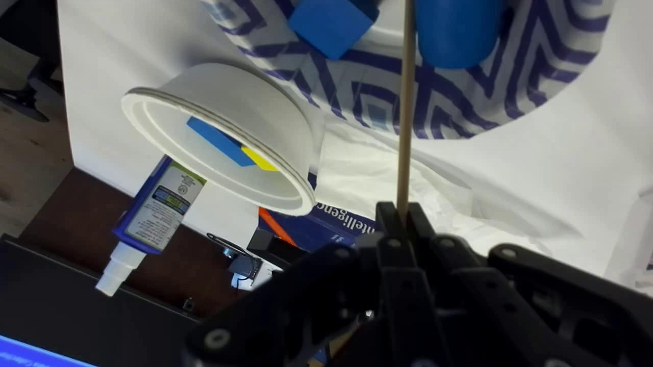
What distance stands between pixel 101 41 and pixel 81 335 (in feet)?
4.12

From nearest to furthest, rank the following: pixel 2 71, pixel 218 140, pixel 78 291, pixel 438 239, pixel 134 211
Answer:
pixel 438 239
pixel 218 140
pixel 134 211
pixel 78 291
pixel 2 71

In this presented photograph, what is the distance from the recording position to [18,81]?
1544 millimetres

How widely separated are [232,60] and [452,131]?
0.17 meters

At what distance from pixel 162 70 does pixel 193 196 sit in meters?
0.13

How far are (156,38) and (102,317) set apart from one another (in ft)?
4.26

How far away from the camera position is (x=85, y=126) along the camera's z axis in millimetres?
679

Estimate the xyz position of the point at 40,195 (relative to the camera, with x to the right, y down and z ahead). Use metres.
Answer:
(-1.229, 0.047, 1.593)

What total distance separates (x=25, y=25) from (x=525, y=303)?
57.70 inches

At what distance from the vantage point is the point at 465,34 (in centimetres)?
13.9

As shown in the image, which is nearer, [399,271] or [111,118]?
[399,271]

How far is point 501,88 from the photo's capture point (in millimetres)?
150

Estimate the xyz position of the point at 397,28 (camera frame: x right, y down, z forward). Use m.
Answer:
(0.033, -0.076, 0.182)

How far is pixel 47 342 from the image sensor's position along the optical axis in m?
1.18

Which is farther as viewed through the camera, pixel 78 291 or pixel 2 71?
pixel 2 71

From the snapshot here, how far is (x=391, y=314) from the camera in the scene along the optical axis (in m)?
0.09

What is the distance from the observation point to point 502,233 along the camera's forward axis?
27.7 centimetres

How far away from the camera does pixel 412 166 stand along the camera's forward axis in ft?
0.91

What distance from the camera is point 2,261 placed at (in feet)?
3.79

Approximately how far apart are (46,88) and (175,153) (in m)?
0.67

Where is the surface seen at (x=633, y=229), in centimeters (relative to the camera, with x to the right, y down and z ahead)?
(16.4, 2.4, 20.2)

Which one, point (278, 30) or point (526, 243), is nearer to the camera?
point (278, 30)

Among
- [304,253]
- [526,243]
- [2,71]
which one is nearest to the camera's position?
[526,243]
